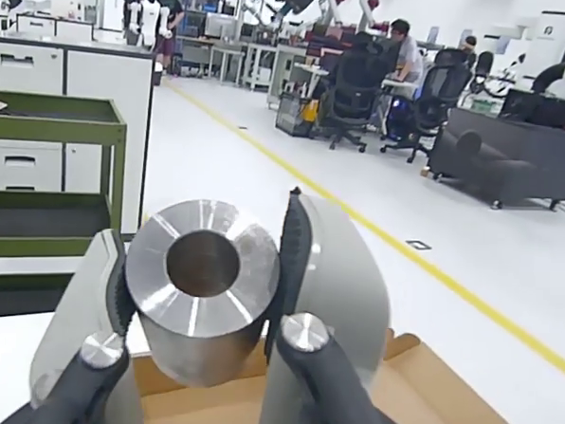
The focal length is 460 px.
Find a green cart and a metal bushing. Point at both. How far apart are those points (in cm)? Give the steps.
Green cart: pixel (27, 225), depth: about 133.5 cm
Metal bushing: pixel (203, 270), depth: about 12.1 cm
Difference across the image: about 56.4 cm
Depth difference = 133.5 - 12.1 = 121.4 cm
Total distance = sqrt(difference across the image^2 + depth difference^2) = sqrt(56.4^2 + 121.4^2) = 133.9 cm
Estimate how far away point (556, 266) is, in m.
2.442
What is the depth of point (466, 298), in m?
2.023
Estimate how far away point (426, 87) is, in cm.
404.5
